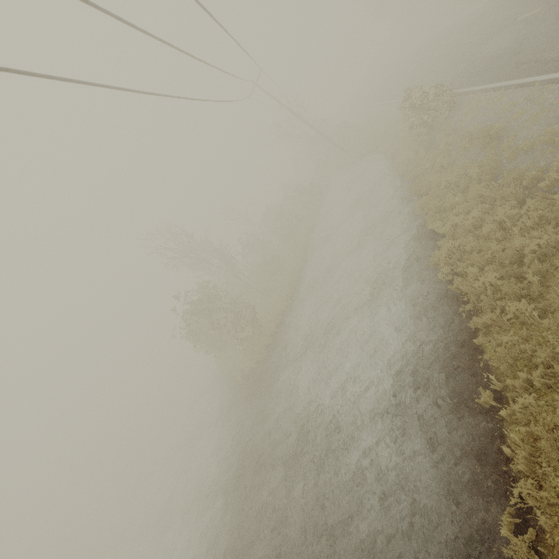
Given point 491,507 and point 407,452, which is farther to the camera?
point 407,452

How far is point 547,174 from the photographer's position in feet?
26.4

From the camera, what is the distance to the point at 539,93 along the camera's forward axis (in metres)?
10.1

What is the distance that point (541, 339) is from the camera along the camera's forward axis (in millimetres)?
6066

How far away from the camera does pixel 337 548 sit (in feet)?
24.3

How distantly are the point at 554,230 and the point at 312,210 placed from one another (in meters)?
24.7

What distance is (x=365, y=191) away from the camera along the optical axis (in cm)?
2088

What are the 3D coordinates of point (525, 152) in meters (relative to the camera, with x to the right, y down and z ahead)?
(8.09, -4.18, 9.20)

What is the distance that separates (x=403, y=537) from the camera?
20.6ft

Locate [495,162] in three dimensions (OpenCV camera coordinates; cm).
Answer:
(743, -401, 961)

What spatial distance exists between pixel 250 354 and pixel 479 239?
52.9 feet

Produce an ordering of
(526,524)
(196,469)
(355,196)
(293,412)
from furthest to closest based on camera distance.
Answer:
(355,196) → (196,469) → (293,412) → (526,524)

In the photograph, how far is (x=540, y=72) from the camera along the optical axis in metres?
10.5

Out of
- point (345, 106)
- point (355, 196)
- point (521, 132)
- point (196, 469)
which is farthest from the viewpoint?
point (345, 106)

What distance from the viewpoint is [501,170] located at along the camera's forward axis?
9.69 m

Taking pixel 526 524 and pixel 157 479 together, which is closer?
pixel 526 524

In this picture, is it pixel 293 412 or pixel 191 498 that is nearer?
pixel 293 412

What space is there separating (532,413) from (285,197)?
33503 millimetres

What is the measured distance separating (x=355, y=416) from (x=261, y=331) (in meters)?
12.5

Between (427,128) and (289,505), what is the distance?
18956mm

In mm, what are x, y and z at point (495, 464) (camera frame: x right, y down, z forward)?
(4311, 3684, 5574)

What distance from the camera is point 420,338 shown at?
8.98 meters

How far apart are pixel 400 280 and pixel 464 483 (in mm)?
7148
